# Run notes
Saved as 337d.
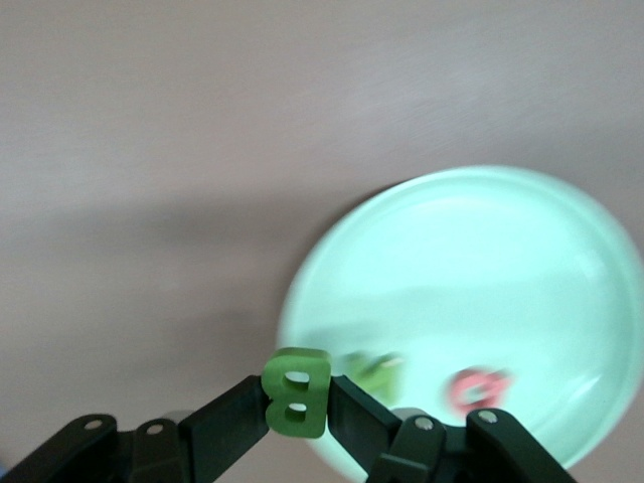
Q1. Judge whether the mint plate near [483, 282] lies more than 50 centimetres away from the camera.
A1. no

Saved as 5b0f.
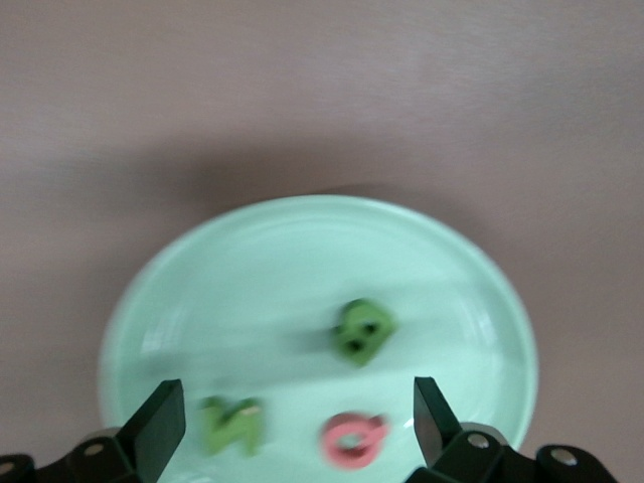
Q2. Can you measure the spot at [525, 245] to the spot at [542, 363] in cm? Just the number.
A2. 6.8

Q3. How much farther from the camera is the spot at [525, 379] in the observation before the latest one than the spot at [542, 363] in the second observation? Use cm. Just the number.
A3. 3.3

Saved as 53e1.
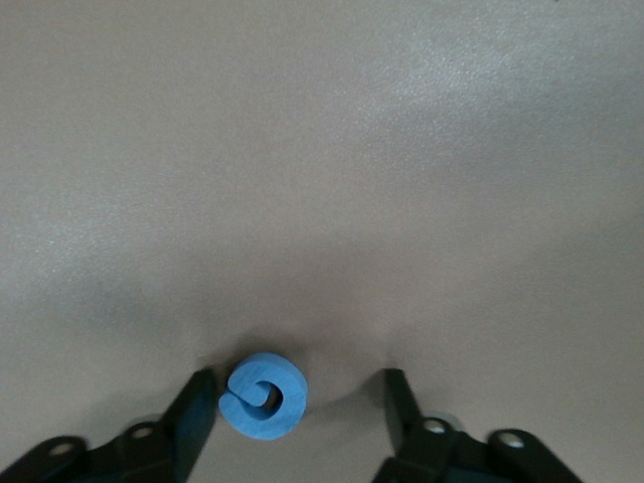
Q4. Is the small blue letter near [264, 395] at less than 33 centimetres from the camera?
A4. yes

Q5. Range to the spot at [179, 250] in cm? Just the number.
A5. 14.6

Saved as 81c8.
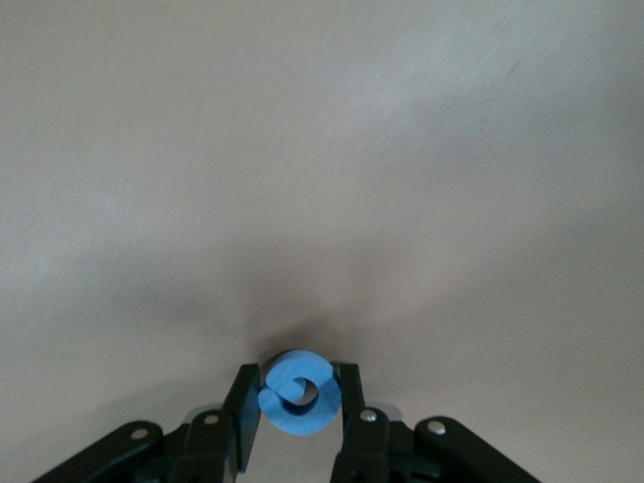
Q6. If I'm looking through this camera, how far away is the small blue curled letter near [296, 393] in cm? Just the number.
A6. 15.1

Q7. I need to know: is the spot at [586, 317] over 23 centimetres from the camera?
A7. no

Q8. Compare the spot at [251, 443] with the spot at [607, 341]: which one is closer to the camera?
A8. spot at [251, 443]

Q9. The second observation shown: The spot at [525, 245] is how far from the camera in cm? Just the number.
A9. 18.3

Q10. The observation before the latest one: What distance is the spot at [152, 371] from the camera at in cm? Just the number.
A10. 15.3

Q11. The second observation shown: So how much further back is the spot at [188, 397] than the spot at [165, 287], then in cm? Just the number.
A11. 2.7

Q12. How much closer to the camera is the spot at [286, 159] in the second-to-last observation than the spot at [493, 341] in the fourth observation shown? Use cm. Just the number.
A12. 2.3

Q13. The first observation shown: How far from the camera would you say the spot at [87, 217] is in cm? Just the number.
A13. 22.5

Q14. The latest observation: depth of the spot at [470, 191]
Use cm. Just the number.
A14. 15.5

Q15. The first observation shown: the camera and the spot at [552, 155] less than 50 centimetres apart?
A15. yes

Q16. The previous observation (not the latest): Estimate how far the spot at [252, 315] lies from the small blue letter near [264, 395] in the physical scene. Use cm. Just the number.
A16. 3.0

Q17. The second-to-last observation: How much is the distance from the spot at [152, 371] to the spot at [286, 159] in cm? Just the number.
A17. 9.9

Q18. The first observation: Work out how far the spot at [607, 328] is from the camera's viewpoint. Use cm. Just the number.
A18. 22.3

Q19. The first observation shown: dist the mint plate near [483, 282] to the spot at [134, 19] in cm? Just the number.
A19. 24.0

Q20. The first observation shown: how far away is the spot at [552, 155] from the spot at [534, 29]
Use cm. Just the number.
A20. 6.7

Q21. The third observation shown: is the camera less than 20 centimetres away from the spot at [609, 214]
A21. yes

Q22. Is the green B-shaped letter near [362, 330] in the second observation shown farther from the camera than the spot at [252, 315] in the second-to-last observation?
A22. yes

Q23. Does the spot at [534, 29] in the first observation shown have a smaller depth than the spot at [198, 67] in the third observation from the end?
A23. no

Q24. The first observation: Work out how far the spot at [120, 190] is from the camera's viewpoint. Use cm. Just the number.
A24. 22.1

